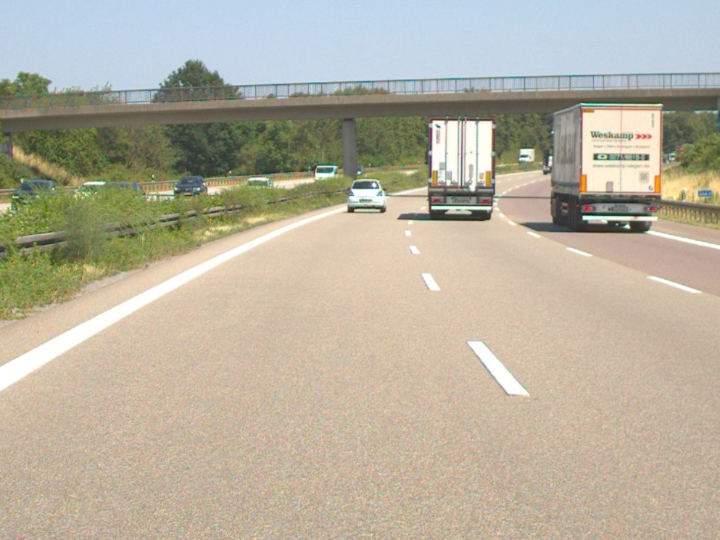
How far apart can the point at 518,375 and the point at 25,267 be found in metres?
12.9

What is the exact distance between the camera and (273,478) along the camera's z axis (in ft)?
42.8

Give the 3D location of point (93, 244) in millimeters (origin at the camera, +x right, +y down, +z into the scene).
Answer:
(-4472, -424, 41663)

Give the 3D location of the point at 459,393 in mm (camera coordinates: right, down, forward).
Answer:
(735, 907, 18394)

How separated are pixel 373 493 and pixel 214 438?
285 centimetres

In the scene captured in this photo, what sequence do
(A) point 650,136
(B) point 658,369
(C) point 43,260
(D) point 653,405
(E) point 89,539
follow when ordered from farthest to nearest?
(A) point 650,136
(C) point 43,260
(B) point 658,369
(D) point 653,405
(E) point 89,539

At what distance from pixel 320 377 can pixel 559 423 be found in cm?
386

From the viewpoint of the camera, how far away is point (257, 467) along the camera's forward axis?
13.6m

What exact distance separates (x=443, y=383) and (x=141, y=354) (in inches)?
155

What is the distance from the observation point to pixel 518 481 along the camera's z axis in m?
12.9

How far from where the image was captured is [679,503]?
483 inches

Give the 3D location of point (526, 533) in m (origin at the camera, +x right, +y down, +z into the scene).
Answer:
(0.74, 1.16, 11.09)

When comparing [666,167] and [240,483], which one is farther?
[666,167]

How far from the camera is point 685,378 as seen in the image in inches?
791

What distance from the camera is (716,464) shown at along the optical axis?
14.0m

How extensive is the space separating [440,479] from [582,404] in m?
4.80

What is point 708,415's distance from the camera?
17101 millimetres

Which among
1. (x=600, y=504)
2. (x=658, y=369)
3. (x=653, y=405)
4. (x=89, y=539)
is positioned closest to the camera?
(x=89, y=539)

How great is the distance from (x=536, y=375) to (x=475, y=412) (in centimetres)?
347

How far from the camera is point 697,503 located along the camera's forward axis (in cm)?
1224

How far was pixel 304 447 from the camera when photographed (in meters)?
14.6

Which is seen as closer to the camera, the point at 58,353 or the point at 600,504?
the point at 600,504

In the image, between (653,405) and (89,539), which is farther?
(653,405)
